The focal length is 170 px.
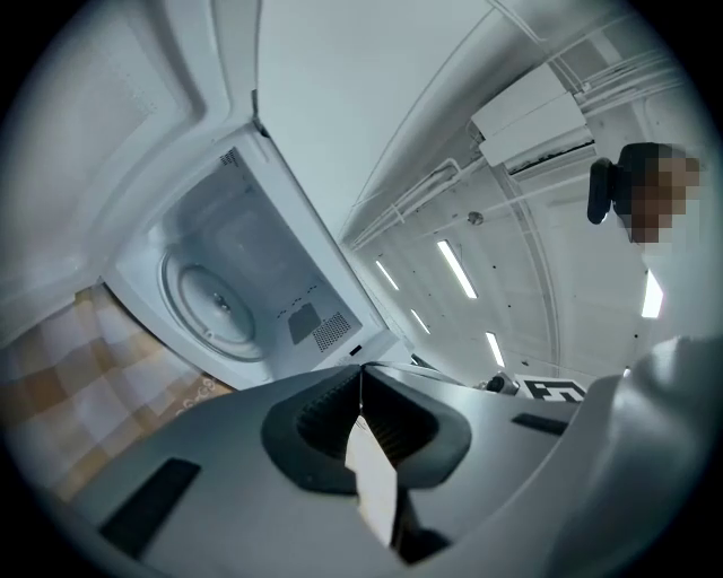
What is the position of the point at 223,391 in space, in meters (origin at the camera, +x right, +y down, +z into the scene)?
(-0.186, 0.141, 0.169)

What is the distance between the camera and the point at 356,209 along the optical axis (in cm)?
285.1

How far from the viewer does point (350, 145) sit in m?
0.947

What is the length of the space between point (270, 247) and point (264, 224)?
0.186 ft

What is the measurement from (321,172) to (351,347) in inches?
49.18

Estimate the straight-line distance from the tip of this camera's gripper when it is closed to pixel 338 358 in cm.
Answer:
15.9

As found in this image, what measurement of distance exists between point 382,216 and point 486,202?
1932 mm

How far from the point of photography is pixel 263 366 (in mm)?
238

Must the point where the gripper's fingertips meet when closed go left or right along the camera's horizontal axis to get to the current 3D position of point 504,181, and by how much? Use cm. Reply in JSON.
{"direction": "right", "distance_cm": 173.7}

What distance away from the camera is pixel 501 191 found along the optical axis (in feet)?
5.490

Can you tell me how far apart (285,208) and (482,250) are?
352.1 cm

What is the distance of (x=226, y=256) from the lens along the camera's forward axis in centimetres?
32.7

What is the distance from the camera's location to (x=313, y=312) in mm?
345

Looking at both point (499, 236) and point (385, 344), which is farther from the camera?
point (499, 236)

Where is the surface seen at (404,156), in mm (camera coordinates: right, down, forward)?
(513, -1568, 1741)

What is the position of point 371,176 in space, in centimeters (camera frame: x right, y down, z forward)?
(10.0, -126.8, 178.0)

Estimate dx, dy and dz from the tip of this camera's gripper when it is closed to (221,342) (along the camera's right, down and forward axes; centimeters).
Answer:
(-19.9, 2.4, 7.8)

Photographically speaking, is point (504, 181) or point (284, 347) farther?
point (504, 181)

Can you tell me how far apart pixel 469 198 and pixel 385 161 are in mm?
1722

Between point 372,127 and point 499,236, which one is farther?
point 499,236

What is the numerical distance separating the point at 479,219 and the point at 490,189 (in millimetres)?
753

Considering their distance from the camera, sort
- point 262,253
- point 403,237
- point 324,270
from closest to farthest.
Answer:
point 324,270 < point 262,253 < point 403,237

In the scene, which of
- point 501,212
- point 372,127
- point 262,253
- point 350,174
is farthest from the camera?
point 501,212

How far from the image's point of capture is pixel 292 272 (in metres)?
0.411

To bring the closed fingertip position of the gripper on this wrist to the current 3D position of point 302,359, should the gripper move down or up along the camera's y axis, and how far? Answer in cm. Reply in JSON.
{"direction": "down", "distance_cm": 6.6}

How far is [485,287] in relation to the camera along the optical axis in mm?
3178

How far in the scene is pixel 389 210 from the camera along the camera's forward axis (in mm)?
3014
